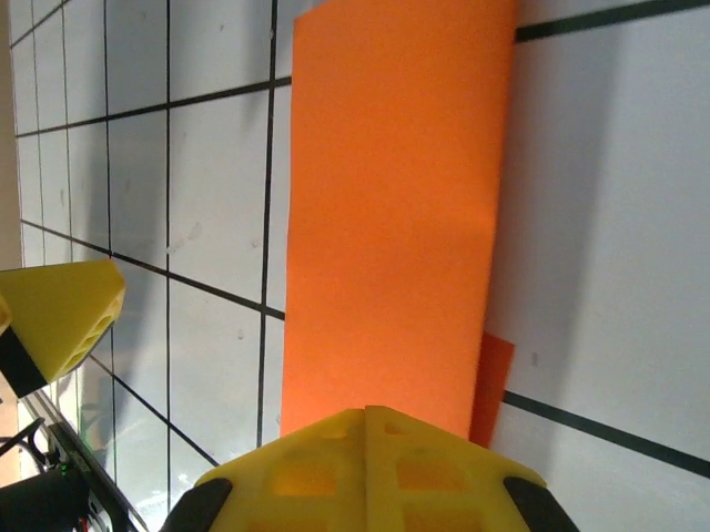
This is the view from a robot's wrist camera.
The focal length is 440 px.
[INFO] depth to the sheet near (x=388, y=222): 14.8 cm
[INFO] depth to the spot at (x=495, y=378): 12.8 cm
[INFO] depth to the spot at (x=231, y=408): 23.1 cm
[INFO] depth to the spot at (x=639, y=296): 10.2 cm
